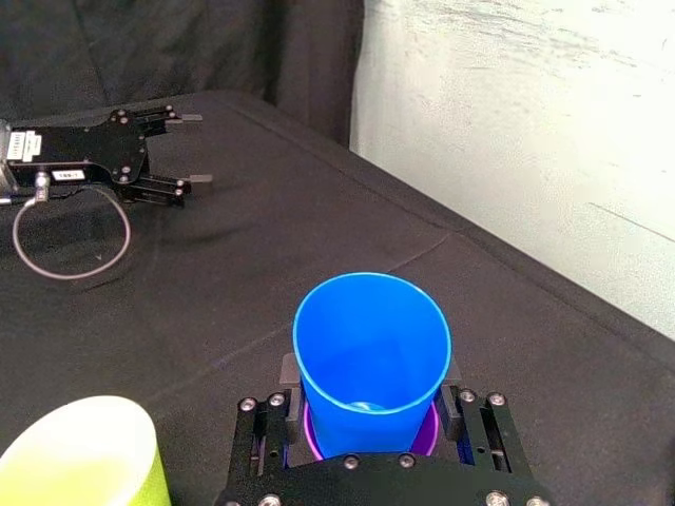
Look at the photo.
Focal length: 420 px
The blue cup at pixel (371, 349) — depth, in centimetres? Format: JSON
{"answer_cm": 19.5}
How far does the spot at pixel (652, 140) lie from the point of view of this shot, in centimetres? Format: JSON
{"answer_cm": 52.7}
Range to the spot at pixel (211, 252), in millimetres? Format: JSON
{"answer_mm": 416}
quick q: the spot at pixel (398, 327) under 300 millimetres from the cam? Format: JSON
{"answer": true}
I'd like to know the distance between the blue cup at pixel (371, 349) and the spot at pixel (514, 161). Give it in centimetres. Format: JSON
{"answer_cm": 61.3}
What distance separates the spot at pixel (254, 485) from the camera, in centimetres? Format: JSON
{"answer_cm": 11.6}
